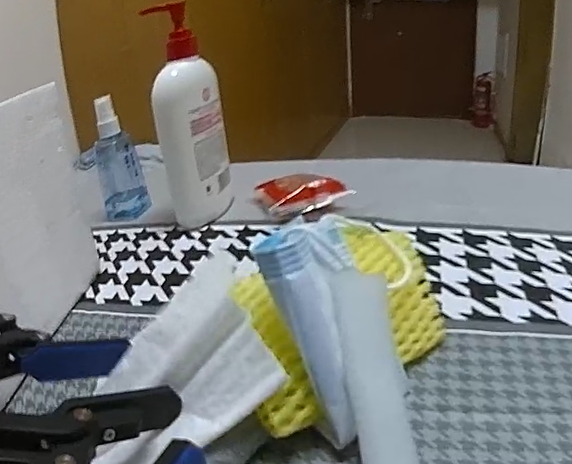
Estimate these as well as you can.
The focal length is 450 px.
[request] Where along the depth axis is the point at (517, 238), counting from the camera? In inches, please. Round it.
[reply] approximately 12 inches
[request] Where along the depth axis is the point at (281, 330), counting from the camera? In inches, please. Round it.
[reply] approximately 7 inches
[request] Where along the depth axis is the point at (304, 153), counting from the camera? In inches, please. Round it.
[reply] approximately 105 inches
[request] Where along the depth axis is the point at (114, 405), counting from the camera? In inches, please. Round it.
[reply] approximately 6 inches
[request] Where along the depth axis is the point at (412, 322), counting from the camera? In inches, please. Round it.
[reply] approximately 8 inches
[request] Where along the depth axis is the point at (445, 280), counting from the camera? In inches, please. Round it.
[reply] approximately 11 inches
